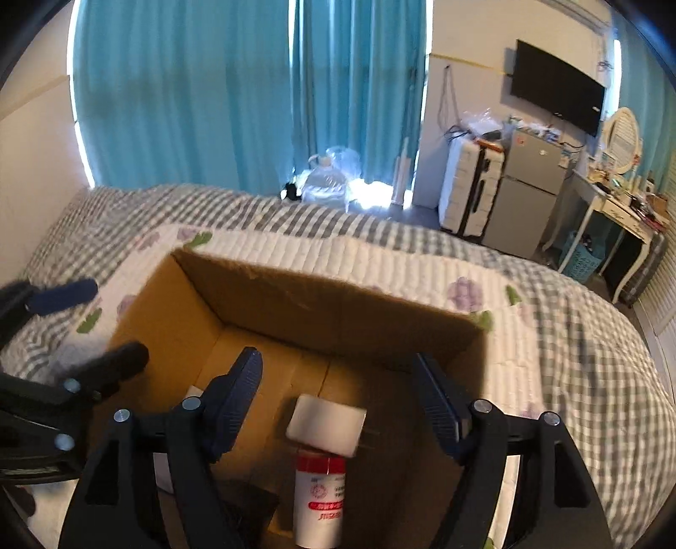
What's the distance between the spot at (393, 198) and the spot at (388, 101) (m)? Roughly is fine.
0.8 m
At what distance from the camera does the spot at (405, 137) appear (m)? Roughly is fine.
1.6 m
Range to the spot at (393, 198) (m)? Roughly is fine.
1.9 m
